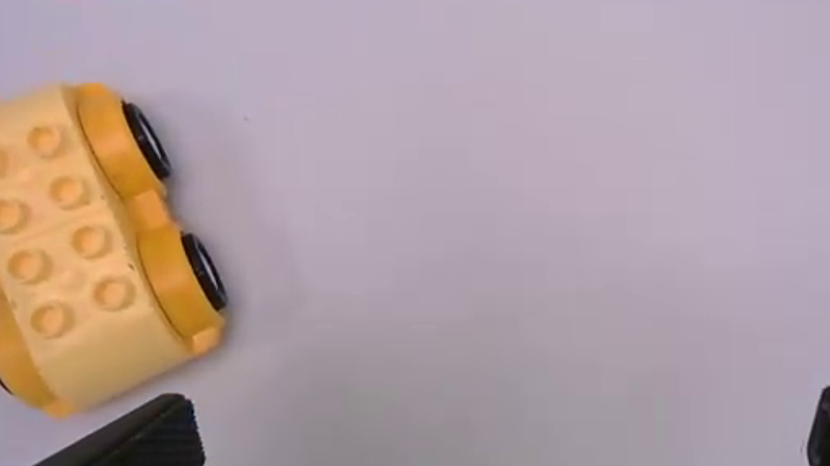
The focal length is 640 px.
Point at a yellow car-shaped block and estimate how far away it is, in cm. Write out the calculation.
Pixel: (109, 296)
Edge pixels: (8, 102), (132, 387)
Size in the image = √((132 − 8)² + (387 − 102)²) = 311 px
Physical size ≈ 8.9 cm
Distance = focal length × physical size ÷ size in the image = 640 × 8.9 ÷ 311 = 18.3 cm
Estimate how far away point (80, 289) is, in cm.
17.2
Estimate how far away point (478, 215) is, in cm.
24.3
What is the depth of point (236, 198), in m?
0.224
